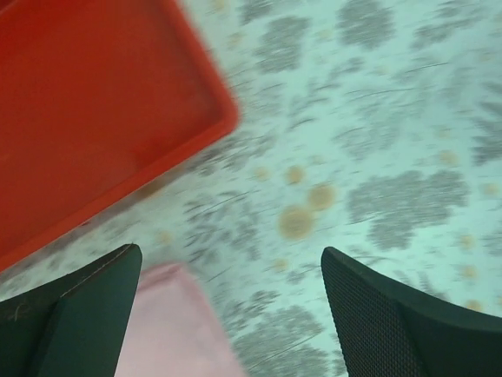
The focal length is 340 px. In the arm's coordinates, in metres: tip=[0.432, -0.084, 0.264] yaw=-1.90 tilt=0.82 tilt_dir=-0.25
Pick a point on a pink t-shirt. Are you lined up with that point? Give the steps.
Pink t-shirt: at (177, 360)
Spot straight below the gripper: (248, 213)
Error right in the image ~ -0.077 m
Error up in the image ~ -0.162 m
Image right, in the arm's axes = (cos(yaw), sin(yaw)) = (cos(-1.90), sin(-1.90)) = (-0.323, -0.946)
Image up, in the arm's axes = (-sin(yaw), cos(yaw)) = (0.946, -0.323)
Move = error right * image right + error up * image up = -0.077 * (-0.323, -0.946) + (-0.162) * (0.946, -0.323) = (-0.128, 0.125) m
New position = tip + move = (0.432, -0.084) + (-0.128, 0.125) = (0.304, 0.041) m
Length of the move = sqrt((-0.128)**2 + 0.125**2) = 0.179 m
Lined up (within 0.02 m)? 0.179 >= 0.02, so no
